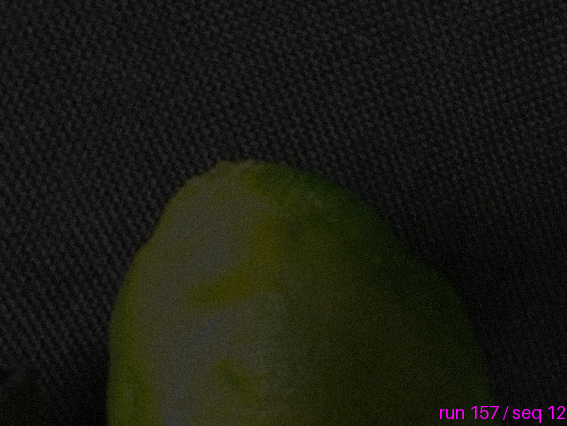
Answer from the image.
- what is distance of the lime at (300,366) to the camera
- 10.6 centimetres.
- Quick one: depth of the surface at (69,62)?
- 14.2 centimetres.
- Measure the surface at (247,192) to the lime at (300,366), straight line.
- 3.1 centimetres.
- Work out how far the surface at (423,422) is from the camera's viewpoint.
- 11.2 centimetres.
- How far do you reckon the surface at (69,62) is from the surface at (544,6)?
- 10.7 centimetres.
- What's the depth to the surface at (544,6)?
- 15.0 centimetres.
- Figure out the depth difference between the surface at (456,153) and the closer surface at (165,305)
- 4.2 centimetres.
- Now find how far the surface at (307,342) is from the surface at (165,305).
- 2.4 centimetres.
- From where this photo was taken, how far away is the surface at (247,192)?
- 11.7 centimetres.
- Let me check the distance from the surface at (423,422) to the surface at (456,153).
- 6.8 centimetres.
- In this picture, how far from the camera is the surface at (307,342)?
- 10.7 centimetres.
